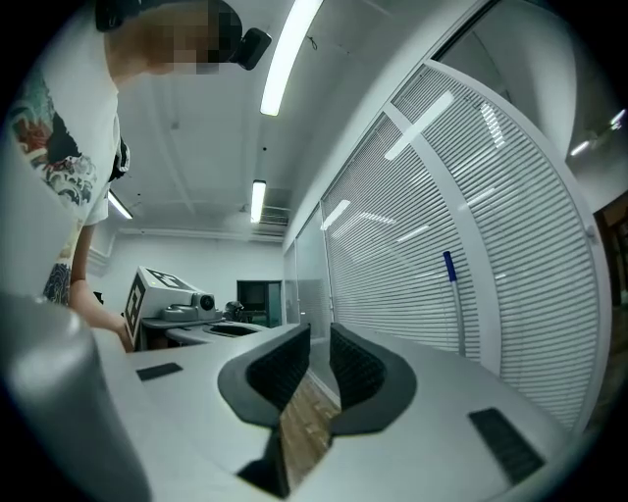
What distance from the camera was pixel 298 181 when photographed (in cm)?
292.6

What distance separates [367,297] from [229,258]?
384.3 centimetres

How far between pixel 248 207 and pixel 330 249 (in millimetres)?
2189

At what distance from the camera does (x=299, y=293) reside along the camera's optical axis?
2.604 metres

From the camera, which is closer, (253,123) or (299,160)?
(253,123)

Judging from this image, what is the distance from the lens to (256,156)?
2402 mm

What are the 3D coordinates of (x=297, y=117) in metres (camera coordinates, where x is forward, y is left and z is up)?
(1.909, 0.310, 2.198)

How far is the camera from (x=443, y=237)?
0.581 m

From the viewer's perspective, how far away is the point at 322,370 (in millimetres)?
1715

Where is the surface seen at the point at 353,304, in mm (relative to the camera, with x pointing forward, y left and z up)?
(1203, -315, -452)

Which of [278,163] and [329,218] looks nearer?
[329,218]

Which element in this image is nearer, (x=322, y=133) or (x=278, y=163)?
(x=322, y=133)

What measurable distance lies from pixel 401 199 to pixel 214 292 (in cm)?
429.4

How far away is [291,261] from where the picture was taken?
10.651 feet

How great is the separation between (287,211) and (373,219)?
10.301 ft

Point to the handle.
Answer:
(457, 306)

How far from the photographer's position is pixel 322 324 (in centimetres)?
173.8

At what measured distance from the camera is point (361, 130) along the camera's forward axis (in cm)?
110.8
